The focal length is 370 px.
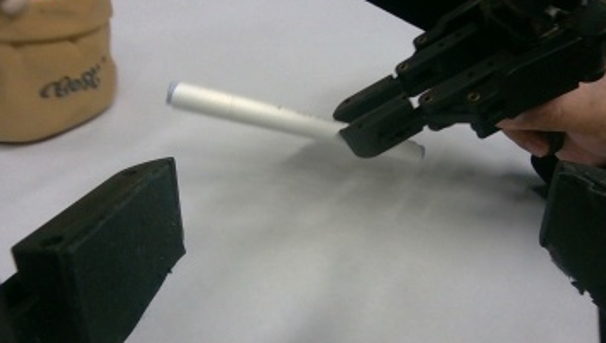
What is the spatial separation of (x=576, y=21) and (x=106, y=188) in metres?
0.191

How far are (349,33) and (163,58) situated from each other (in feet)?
0.775

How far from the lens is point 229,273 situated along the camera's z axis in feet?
0.601

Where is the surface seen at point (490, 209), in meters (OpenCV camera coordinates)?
(0.143, 0.029, 0.274)

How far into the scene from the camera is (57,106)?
0.201m

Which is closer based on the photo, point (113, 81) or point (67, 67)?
point (67, 67)

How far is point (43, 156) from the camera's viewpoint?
204 millimetres

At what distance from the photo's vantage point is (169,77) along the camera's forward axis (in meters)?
0.285

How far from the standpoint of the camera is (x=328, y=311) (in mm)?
182

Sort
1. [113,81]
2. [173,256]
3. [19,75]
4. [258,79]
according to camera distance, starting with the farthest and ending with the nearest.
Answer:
[258,79] > [113,81] > [19,75] > [173,256]

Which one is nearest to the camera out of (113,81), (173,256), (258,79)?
(173,256)

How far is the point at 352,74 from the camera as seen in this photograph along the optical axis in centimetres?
37.0

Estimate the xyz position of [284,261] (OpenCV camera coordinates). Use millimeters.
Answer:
(-9, 47, 195)

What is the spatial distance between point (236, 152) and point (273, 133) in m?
0.036

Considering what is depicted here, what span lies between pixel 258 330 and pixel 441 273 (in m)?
0.113

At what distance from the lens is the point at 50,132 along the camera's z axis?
0.208 m

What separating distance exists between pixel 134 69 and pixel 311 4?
281 mm

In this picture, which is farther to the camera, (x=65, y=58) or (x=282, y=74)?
(x=282, y=74)

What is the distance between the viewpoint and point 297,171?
24.7 centimetres

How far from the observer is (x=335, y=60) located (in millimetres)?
380

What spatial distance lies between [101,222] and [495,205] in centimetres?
28.2

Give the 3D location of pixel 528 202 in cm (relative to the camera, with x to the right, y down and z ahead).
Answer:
(18.5, 2.5, 29.3)

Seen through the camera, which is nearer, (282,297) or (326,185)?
(282,297)
